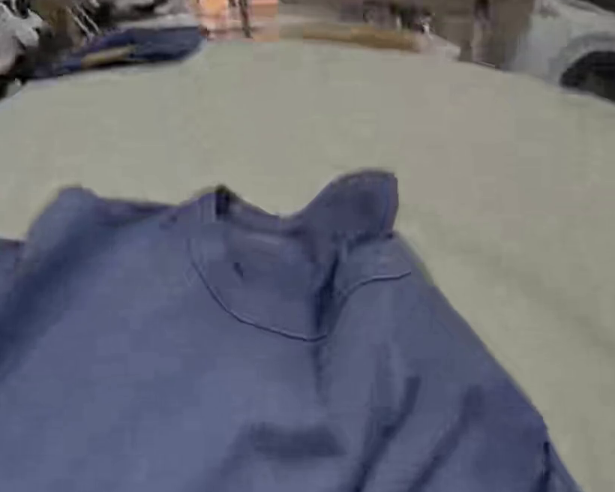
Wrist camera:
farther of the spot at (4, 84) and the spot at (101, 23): the spot at (101, 23)
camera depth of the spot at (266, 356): 7.5 in
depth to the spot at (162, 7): 122.9 in
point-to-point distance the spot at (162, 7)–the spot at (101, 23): 25.9 in
